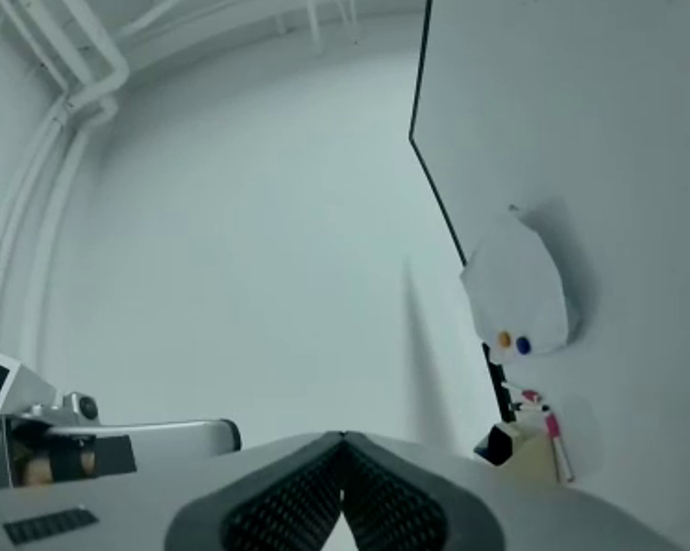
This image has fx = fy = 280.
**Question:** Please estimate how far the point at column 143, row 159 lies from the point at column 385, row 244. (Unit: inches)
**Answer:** Somewhere around 62 inches.

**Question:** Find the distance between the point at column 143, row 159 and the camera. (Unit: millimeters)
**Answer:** Approximately 1441 millimeters.

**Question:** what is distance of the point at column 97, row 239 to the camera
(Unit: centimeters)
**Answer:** Around 124 centimeters.

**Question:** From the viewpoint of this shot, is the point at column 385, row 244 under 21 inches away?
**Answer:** No.

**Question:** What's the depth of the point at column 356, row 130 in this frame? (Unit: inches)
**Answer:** It's 51 inches away.

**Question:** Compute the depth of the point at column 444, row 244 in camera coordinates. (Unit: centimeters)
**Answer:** Approximately 99 centimeters.

